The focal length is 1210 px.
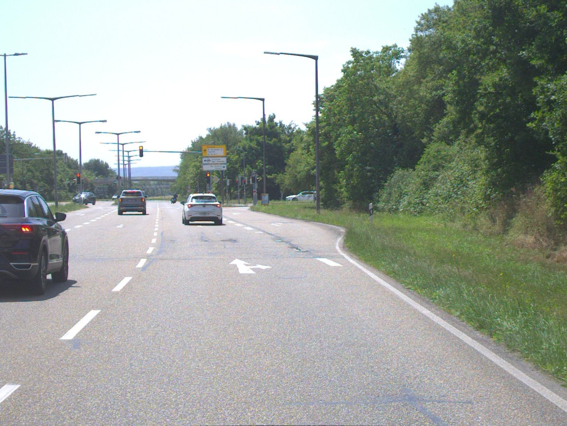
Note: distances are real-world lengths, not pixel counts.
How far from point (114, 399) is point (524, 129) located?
30.6 meters

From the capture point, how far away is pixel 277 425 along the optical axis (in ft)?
25.6

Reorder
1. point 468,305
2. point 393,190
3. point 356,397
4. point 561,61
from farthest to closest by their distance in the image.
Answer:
point 393,190, point 561,61, point 468,305, point 356,397

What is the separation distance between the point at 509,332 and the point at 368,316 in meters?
2.62

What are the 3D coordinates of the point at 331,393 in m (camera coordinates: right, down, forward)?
(0.36, 1.33, 9.02)

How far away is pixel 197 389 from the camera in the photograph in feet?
30.1

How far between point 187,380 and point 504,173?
3733 cm

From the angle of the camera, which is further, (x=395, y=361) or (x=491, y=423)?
(x=395, y=361)

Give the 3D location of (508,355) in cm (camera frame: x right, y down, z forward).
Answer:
(204, 128, 1104)

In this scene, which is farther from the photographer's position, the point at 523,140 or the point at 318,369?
the point at 523,140

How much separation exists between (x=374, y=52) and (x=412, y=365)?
68557mm

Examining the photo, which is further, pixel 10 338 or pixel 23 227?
pixel 23 227

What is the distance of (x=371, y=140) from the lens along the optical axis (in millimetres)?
75873

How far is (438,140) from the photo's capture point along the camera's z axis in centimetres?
6684

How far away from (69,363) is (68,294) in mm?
6952

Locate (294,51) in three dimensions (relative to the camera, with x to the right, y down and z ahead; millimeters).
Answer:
(599, -8673, 65651)

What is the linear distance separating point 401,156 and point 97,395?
219ft

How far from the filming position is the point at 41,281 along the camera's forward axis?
16.8 meters

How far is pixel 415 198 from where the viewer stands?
209ft

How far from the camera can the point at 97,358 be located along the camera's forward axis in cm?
1099

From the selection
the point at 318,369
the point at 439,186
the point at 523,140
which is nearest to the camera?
the point at 318,369

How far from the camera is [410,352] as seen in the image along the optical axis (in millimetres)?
11262

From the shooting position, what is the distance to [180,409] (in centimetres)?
836
